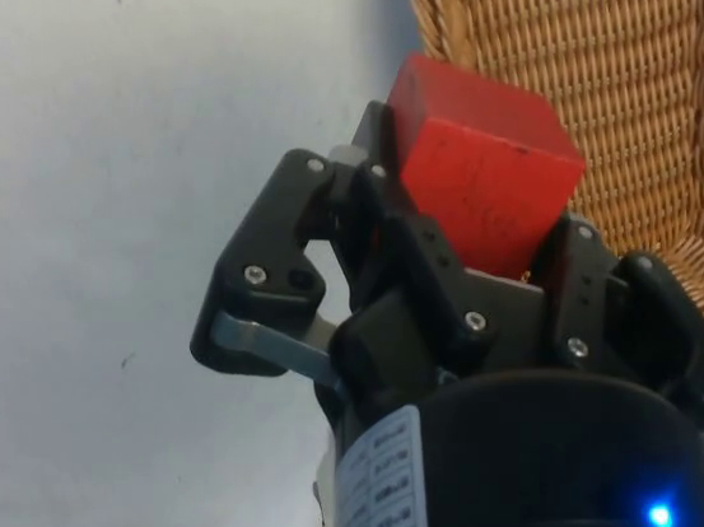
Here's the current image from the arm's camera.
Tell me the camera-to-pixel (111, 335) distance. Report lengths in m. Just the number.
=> 0.532
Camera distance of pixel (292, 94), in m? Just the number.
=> 0.448
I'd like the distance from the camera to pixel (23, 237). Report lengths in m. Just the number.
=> 0.486
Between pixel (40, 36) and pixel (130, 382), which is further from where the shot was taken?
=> pixel (130, 382)
